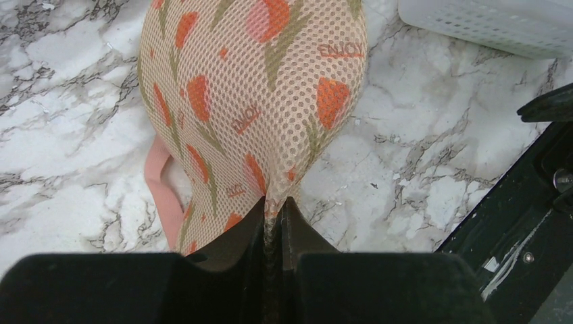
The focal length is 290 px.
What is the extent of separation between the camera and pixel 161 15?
0.608 ft

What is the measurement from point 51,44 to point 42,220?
0.475 ft

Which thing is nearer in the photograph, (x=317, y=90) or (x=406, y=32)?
(x=317, y=90)

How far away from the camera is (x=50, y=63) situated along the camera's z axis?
0.240 metres

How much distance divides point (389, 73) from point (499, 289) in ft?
0.826

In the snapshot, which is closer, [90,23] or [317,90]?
[317,90]

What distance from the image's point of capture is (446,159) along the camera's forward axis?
30.6cm

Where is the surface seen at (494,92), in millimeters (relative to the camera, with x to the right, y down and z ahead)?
(232, -83, 327)

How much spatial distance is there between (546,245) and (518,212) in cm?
4.6

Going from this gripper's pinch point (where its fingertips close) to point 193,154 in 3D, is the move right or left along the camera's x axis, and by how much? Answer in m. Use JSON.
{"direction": "left", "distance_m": 0.053}

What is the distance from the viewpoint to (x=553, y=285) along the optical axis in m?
0.313

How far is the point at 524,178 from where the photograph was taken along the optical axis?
0.324 m

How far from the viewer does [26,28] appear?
0.239 meters

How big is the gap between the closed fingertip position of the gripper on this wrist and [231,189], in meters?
0.030

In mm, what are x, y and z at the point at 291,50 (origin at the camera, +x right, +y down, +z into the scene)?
(1, -49, 125)

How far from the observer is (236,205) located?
163 mm

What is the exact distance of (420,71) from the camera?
0.310 meters

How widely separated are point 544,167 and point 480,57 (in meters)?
0.143

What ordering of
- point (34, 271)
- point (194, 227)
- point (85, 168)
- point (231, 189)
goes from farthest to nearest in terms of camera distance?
point (85, 168) > point (194, 227) > point (231, 189) > point (34, 271)

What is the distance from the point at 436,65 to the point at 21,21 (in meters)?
0.388

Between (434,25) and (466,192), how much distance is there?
0.578 feet

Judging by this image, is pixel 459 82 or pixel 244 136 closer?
pixel 244 136

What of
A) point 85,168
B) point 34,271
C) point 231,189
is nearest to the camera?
point 34,271

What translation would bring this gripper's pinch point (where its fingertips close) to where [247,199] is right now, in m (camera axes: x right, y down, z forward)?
(-0.014, -0.001, 0.004)

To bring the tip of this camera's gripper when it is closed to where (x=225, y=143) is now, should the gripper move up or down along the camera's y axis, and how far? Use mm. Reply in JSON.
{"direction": "up", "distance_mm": 30}

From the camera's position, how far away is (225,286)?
0.046 m

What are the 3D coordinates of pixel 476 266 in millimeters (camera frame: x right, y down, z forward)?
(194, 105, 301)
